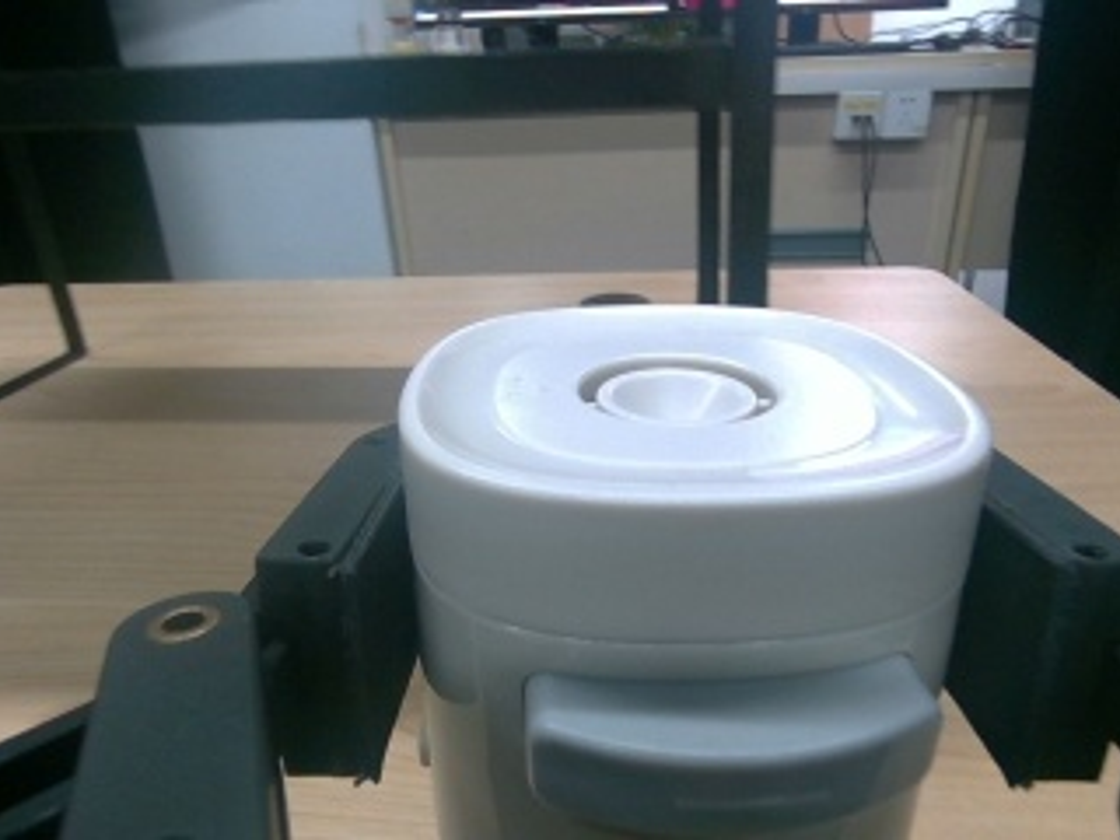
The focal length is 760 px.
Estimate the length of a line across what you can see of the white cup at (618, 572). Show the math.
True size: about 5.1 cm
Opposite edges: (418, 572), (964, 572)
Size in the image = 964 - 418 = 546 px
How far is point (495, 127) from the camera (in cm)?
156.3
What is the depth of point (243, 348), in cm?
49.2
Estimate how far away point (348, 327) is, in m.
0.52
